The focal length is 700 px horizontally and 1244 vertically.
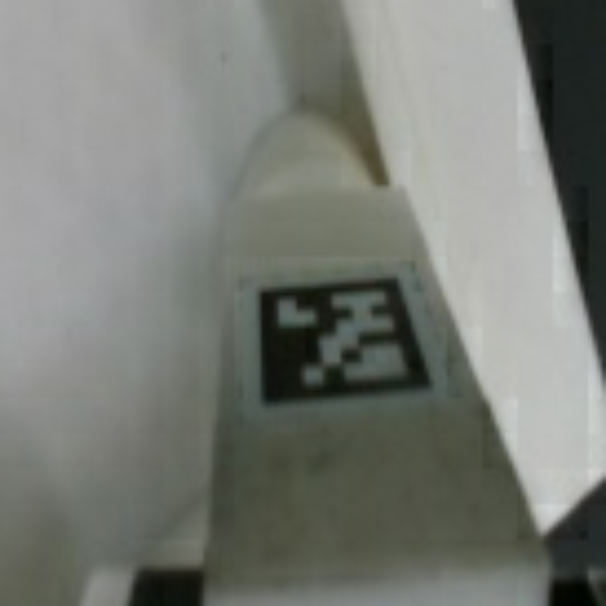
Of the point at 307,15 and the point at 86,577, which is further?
the point at 86,577

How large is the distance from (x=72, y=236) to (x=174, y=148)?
2.5 cm

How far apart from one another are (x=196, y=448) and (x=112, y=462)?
0.02 meters

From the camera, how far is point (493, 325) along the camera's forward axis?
13.2cm

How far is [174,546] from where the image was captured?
16.4cm

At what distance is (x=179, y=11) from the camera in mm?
144

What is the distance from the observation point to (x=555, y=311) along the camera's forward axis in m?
0.13

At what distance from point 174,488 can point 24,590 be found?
0.126 feet

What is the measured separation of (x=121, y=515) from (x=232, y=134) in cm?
5.8

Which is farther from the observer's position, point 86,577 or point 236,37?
point 86,577

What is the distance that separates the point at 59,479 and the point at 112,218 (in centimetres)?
3.8

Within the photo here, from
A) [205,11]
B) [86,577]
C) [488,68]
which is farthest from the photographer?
[86,577]

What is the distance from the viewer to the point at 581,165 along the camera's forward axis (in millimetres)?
157

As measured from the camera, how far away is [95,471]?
16.4cm

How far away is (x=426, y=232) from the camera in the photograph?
5.06 inches

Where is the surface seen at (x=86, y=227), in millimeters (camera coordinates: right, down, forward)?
(-47, -9, 153)

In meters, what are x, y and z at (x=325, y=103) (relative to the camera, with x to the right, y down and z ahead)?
(0.005, -0.024, 0.149)

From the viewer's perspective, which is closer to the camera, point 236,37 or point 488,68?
point 488,68

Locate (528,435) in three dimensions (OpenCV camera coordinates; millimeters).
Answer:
(44, 14, 136)

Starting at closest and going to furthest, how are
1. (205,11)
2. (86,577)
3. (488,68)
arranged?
(488,68)
(205,11)
(86,577)

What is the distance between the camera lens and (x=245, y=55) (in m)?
0.15

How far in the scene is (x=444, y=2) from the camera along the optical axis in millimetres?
121

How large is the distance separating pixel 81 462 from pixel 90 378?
0.040 ft
